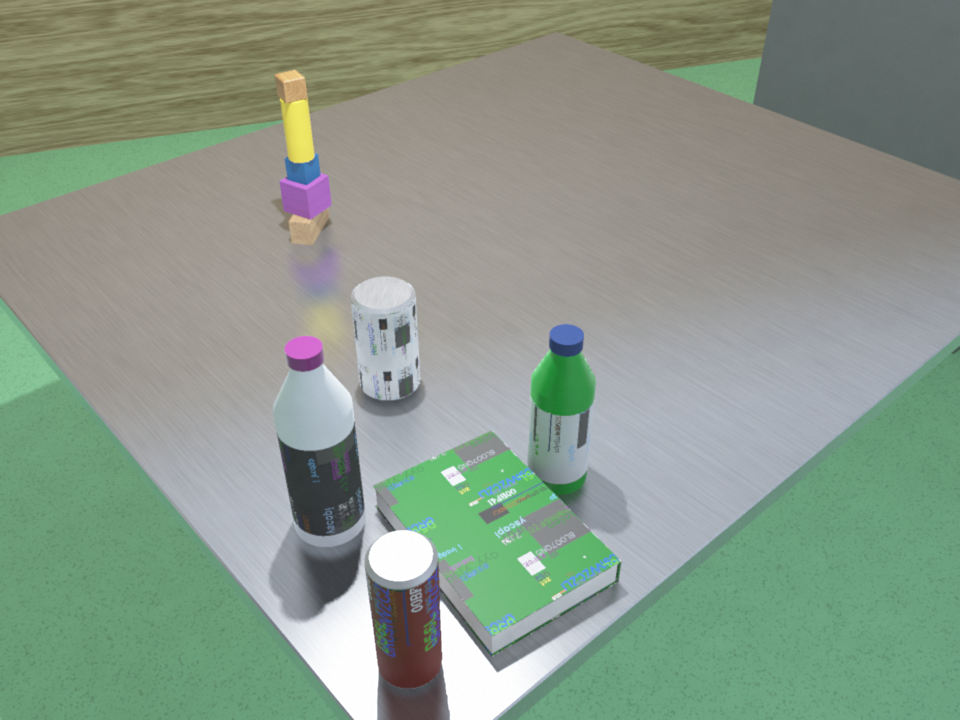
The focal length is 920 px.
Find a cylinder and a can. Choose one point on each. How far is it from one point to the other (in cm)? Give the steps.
Cylinder: pixel (297, 131), depth ≈ 115.9 cm
Can: pixel (405, 608), depth ≈ 65.7 cm
Gap across the image ≈ 49.6 cm
Depth gap = 115.9 − 65.7 = 50.2 cm
Distance = √(gap across the image² + depth gap²) = √(49.6² + 50.2²) = 70.6 cm
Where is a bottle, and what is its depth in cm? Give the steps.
Position in the image: (561, 412)
Edge pixels: (530, 407), (592, 411)
Apparent span = √((592 − 530)² + (411 − 407)²) = 62 px
Real span ≈ 5.6 cm
Depth = focal length × real span / apparent span = 920 × 5.6 / 62 = 83.1 cm
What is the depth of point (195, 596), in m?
1.533
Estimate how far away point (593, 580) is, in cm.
78.3
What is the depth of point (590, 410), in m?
0.836
